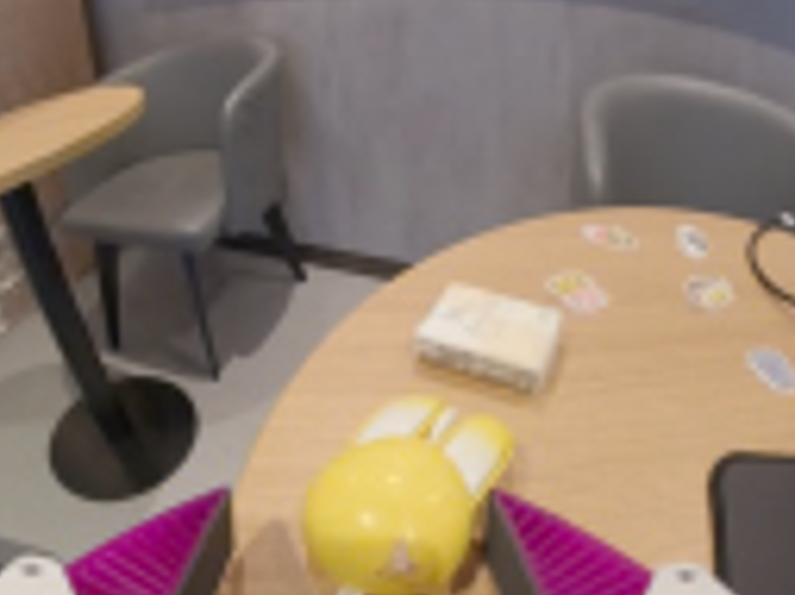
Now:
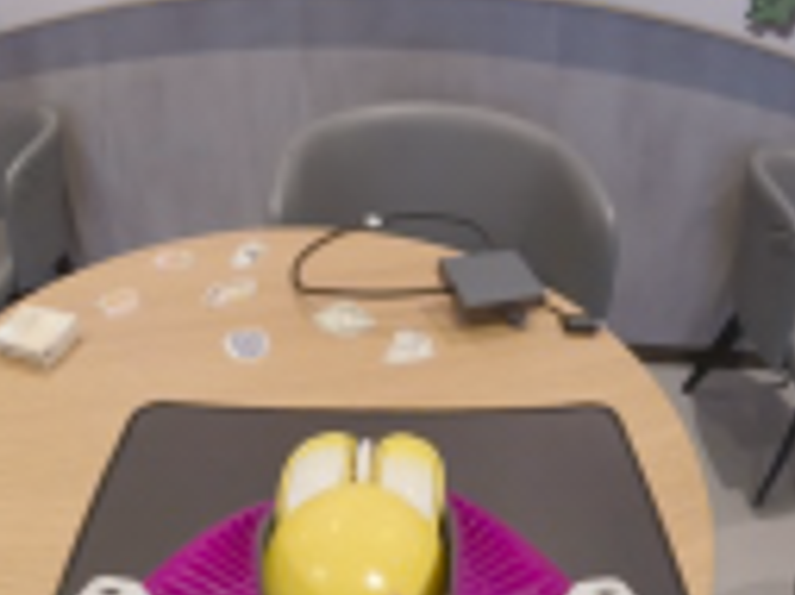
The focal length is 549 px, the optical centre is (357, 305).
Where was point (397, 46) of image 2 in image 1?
[666, 15]
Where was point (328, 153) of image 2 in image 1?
[621, 122]
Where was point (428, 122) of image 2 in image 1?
[712, 102]
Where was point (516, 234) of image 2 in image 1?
hidden
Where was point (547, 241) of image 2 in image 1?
out of view
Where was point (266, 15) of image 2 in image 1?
out of view
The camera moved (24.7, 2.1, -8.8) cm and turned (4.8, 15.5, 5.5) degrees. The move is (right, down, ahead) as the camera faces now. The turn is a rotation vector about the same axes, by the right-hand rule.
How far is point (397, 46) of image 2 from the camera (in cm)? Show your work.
Same point in image 1: (666, 15)
Lens distortion: too large to triangulate
Depth by eye ≈ 124.2 cm
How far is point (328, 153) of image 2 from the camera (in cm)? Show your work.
Same point in image 1: (621, 122)
Lens distortion: too large to triangulate
Depth by eye ≈ 105.5 cm
